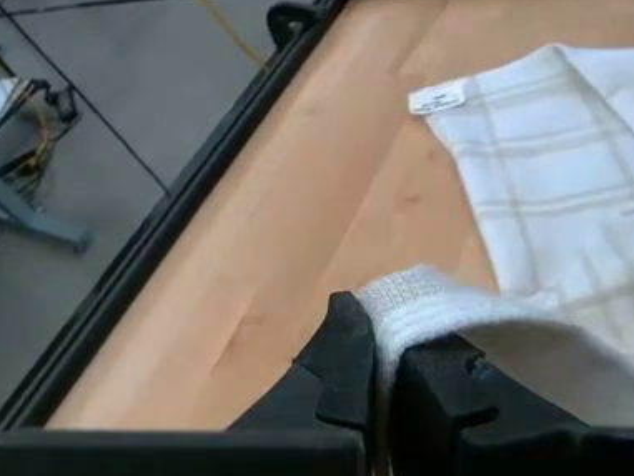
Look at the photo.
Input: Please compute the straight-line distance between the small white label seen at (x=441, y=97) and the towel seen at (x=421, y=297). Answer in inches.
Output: roughly 17.2 inches
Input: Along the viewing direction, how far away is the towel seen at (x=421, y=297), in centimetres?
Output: Its depth is about 9.9 centimetres.
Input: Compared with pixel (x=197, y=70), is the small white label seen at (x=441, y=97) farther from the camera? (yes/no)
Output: No
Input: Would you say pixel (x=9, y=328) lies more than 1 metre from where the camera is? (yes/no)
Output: Yes
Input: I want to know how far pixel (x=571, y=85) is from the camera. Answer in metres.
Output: Around 0.453 metres.
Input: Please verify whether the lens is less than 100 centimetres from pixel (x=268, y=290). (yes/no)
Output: Yes
